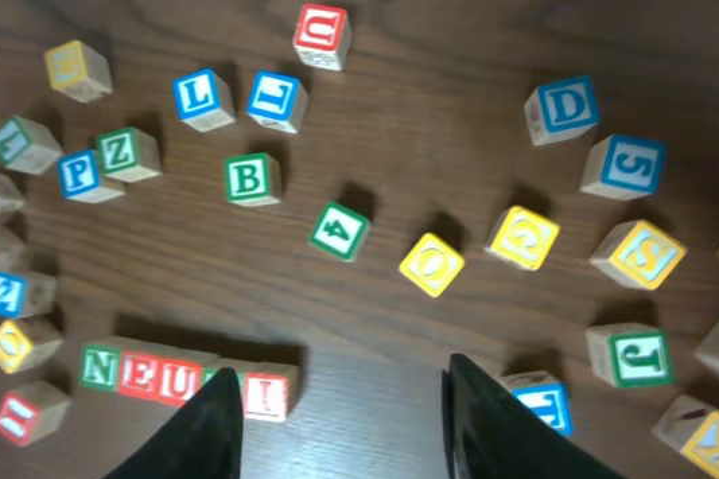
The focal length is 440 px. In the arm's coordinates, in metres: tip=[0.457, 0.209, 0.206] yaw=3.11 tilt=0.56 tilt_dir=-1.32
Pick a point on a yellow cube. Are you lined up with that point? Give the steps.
Yellow cube: pixel (432, 264)
Going straight down, the gripper lands at: (383, 323)
Gap right in the image: about 0.032 m
Gap up in the image: about 0.039 m
Image right, in the arm's axes = (cos(yaw), sin(yaw)) = (cos(3.11), sin(3.11)) = (-1.000, 0.032)
Image up, in the arm's axes = (-sin(yaw), cos(yaw)) = (-0.032, -1.000)
Move = gap right * image right + gap up * image up = 0.032 * (-1.000, 0.032) + 0.039 * (-0.032, -1.000) = (-0.033, -0.038) m
Target = tip + move = (0.457, 0.209) + (-0.033, -0.038) = (0.424, 0.171) m
Distance to move = sqrt((-0.033)^2 + (-0.038)^2) = 0.050 m
Lined up (within 0.02 m)? 0.050 >= 0.02, so no
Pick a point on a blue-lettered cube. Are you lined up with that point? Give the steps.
Blue-lettered cube: pixel (202, 93)
Going straight down, the gripper lands at: (383, 323)
Gap right in the image: about -0.122 m
Gap up in the image: about 0.156 m
Image right, in the arm's axes = (cos(yaw), sin(yaw)) = (cos(3.11), sin(3.11)) = (-1.000, 0.032)
Image up, in the arm's axes = (-sin(yaw), cos(yaw)) = (-0.032, -1.000)
Move = gap right * image right + gap up * image up = -0.122 * (-1.000, 0.032) + 0.156 * (-0.032, -1.000) = (0.117, -0.160) m
Target = tip + move = (0.457, 0.209) + (0.117, -0.160) = (0.574, 0.049) m
Distance to move = sqrt(0.117^2 + (-0.160)^2) = 0.198 m
Lined up (within 0.02 m)? 0.198 >= 0.02, so no
